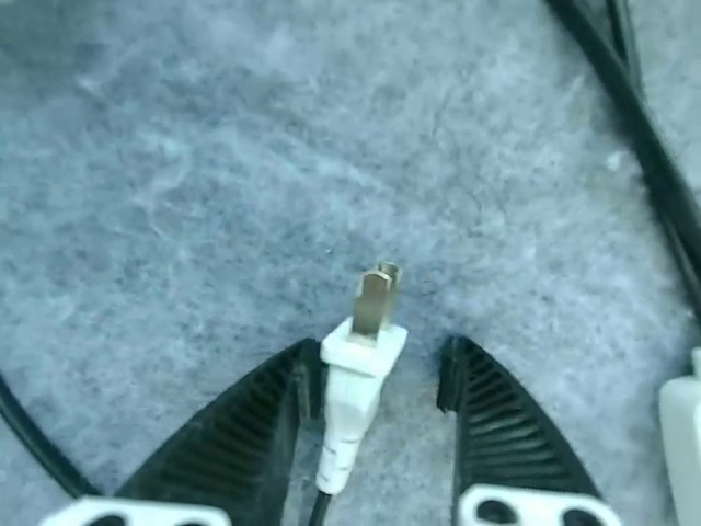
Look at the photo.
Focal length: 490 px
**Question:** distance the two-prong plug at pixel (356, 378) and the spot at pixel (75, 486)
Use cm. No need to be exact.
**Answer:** 8 cm.

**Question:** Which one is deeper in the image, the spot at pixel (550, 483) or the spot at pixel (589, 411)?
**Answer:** The spot at pixel (589, 411).

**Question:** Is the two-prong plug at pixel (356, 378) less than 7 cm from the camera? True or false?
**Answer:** False.

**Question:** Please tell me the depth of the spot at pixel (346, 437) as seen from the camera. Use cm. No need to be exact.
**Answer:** 11 cm.

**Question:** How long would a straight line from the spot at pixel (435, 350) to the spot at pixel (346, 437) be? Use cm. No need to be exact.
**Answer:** 3 cm.

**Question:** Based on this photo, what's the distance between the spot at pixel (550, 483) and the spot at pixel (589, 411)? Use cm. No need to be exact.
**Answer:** 5 cm.

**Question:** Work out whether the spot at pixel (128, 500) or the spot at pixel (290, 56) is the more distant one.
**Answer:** The spot at pixel (290, 56).

